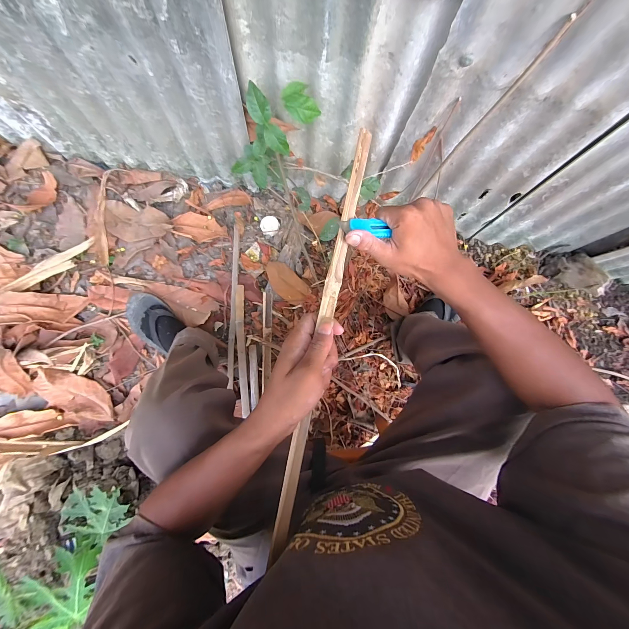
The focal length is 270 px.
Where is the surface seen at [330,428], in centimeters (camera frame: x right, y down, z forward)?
(4.4, 31.8, 74.9)

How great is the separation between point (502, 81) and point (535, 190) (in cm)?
31.0

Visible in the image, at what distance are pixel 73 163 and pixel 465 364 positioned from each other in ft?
3.883

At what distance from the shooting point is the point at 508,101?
0.483 m

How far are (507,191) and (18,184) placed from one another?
140.2 cm

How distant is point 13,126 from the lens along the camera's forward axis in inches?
29.22

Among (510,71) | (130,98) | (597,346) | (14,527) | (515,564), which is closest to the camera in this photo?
(515,564)

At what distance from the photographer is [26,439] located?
694mm

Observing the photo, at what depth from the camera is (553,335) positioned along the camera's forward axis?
297 millimetres

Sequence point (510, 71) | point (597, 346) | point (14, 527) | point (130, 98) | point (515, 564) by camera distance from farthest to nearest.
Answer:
point (597, 346) → point (14, 527) → point (130, 98) → point (510, 71) → point (515, 564)

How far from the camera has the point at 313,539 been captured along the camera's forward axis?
0.865 ft

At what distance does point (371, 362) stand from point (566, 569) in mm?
599

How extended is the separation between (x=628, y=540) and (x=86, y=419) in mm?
999

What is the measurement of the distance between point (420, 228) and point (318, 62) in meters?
0.427

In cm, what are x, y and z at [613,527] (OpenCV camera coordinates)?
(22.3, 15.9, 20.0)

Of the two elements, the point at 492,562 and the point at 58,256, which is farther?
the point at 58,256

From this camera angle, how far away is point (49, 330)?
29.53 inches

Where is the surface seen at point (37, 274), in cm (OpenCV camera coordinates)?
(-74.5, -10.7, 72.0)

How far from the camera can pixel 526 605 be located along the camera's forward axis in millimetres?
192

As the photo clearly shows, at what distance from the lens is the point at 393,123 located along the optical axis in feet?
1.903

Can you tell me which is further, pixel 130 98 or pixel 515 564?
pixel 130 98

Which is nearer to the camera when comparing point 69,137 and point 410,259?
point 410,259

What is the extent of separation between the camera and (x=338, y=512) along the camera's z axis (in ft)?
1.031
